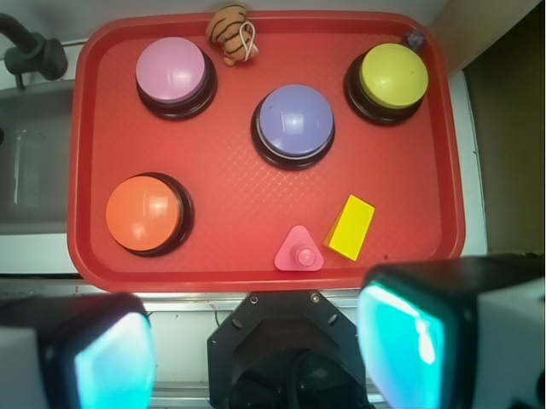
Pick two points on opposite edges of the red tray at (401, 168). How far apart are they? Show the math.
True span ≈ 40.2 cm
Opposite edges: (71, 154), (456, 148)
Span in pixels = √((456 − 71)² + (154 − 148)²) = 385 px
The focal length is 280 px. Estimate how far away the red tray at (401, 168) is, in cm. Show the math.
Distance from the camera = focal length × true span / span in pixels = 280 × 40.2 / 385 = 29.2 cm
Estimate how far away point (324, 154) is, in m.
0.285
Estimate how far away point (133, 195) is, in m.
0.258
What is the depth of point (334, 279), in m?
0.275
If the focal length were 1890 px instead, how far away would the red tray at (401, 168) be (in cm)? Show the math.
Distance from the camera = focal length × true span / span in pixels = 1890 × 40.2 / 385 = 197.3 cm
